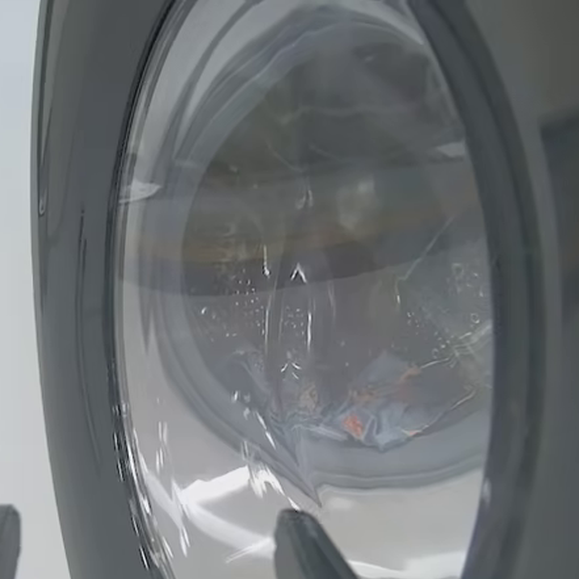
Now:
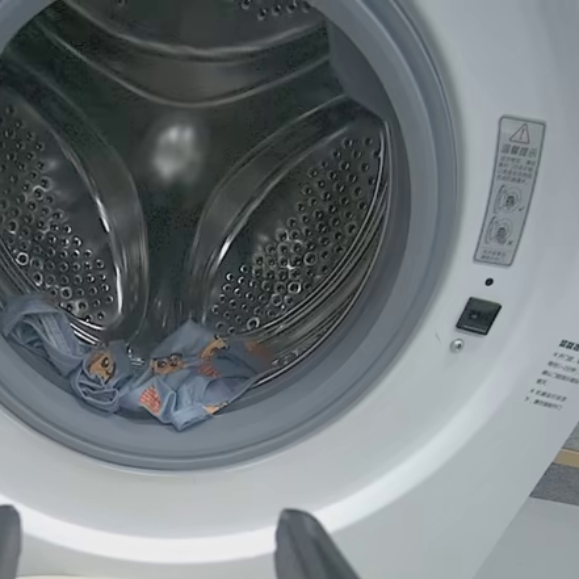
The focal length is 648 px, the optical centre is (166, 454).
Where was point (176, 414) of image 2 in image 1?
[378, 437]
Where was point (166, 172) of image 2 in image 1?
[349, 225]
